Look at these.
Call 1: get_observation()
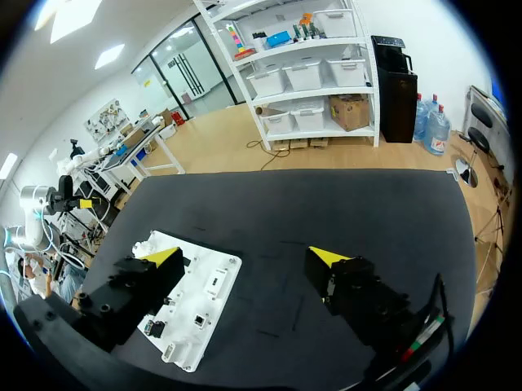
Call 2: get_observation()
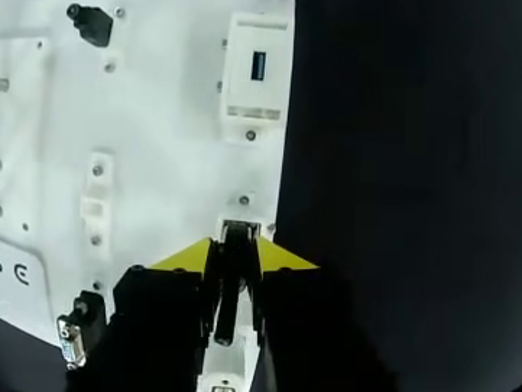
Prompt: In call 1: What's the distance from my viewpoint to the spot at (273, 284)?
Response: 9.4 inches

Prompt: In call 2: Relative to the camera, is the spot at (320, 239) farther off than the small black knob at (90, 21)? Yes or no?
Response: yes

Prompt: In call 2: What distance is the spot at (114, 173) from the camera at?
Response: 5.7 inches

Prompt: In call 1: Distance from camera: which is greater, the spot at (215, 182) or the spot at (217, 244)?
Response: the spot at (215, 182)

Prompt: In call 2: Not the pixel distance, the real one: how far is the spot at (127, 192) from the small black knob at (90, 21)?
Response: 3.4 inches

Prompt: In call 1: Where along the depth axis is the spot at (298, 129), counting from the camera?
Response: 59.2 inches

